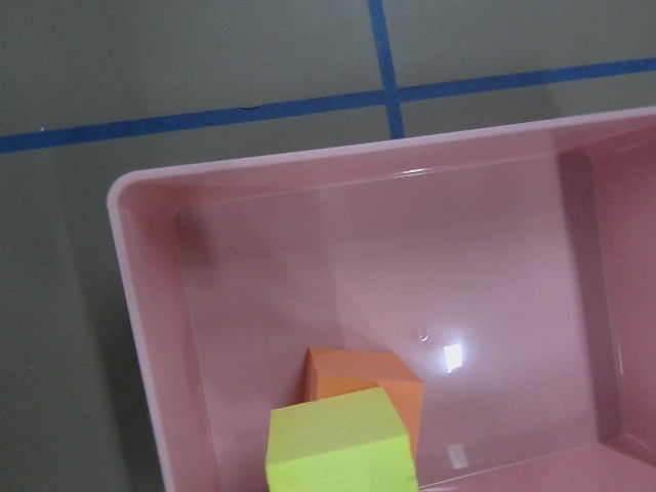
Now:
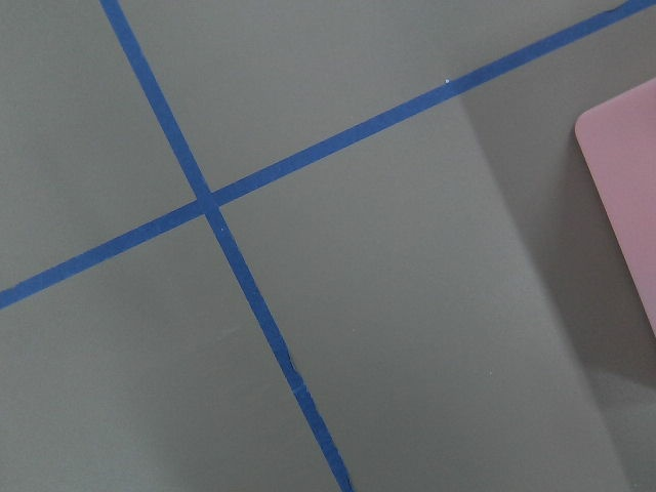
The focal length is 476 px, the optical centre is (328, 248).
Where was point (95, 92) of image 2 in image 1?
out of view
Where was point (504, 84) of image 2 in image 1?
[109, 150]
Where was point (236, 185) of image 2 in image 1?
out of view
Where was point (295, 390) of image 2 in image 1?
out of view
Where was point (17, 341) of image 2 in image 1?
out of view
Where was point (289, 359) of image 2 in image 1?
out of view
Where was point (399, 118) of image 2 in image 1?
out of view
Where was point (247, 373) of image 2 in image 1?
out of view
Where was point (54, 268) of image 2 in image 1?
out of view
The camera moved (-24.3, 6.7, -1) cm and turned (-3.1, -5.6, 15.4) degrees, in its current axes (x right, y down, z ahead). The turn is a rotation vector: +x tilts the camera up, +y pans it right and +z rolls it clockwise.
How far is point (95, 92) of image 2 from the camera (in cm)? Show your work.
In image 1: out of view, so can't triangulate
Estimated depth ≈ 30.0 cm
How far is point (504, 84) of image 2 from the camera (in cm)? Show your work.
In image 1: (109, 150)
Lens distortion: small
Corrected for the turn = (109, 150) rotated by (3.1, 5.6, -15.4) degrees = (140, 182)
Shift in x = 140 - 504 = -364 px
Pixels from centre = 140 - 328 = -188 px
Depth = (focal length · move right - pixels from centre · move ahead) / shift = (476 · (-24.3) - (-188) · (-1)) / (-364) = (-11566.8 - 188) / (-364) = -11754.8 / (-364) = 32.3 cm
